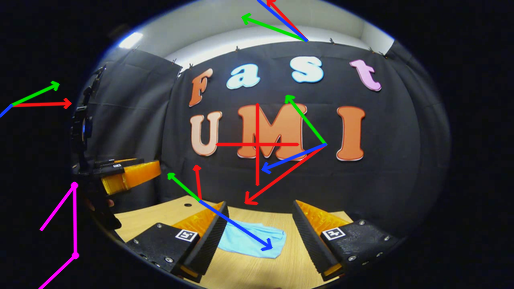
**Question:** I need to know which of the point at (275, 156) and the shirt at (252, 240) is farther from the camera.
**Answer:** The point at (275, 156)

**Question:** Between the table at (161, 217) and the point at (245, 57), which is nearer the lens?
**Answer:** The table at (161, 217)

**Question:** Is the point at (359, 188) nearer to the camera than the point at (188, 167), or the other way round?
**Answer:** The point at (359, 188)

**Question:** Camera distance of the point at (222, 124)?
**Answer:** About 69.2 cm

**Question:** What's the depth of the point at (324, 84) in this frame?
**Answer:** About 53.1 cm

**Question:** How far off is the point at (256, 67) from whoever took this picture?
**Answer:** About 64.4 cm

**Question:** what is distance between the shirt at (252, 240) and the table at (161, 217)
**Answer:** About 44.9 cm

